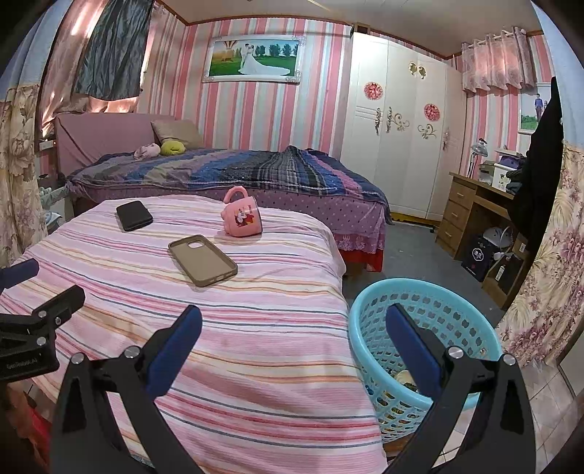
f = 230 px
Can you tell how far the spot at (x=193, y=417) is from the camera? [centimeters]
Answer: It's about 13.4 centimeters away.
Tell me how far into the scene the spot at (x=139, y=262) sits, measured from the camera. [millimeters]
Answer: Depth: 321 millimeters.
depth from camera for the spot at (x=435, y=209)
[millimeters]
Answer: About 2378 millimeters.
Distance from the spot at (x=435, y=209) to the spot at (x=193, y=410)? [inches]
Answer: Roughly 116.4 inches.
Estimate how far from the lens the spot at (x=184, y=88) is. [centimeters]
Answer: The camera is 240.2 centimeters from the spot at (x=184, y=88).
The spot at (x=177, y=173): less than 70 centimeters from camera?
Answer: No.
